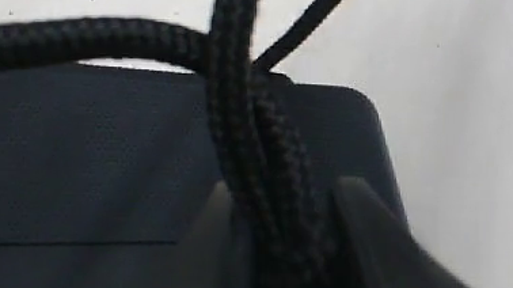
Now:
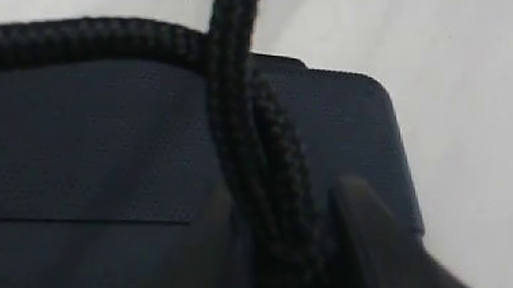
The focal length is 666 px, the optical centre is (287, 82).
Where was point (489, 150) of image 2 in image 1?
[477, 163]
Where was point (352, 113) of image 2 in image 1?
[339, 128]
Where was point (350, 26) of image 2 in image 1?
[337, 41]
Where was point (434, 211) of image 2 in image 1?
[424, 225]
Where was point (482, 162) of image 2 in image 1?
[470, 175]
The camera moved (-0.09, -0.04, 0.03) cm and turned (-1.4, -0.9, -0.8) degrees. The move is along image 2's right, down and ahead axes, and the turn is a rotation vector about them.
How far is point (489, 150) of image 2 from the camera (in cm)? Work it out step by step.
Match in image 1: (477, 163)
Lens distortion: small
With the camera's turn undone = (477, 163) rotated by (1.4, 0.9, 0.8) degrees = (487, 150)
Disparity in x = 487 - 489 = -2 px, too small to triangulate
Estimated depth ≈ 33.2 cm
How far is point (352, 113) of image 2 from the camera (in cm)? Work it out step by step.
Match in image 1: (339, 128)
Lens distortion: small
With the camera's turn undone = (339, 128) rotated by (1.4, 0.9, 0.8) degrees = (349, 113)
Disparity in x = 349 - 352 = -3 px, too small to triangulate
Estimated depth ≈ 21.8 cm
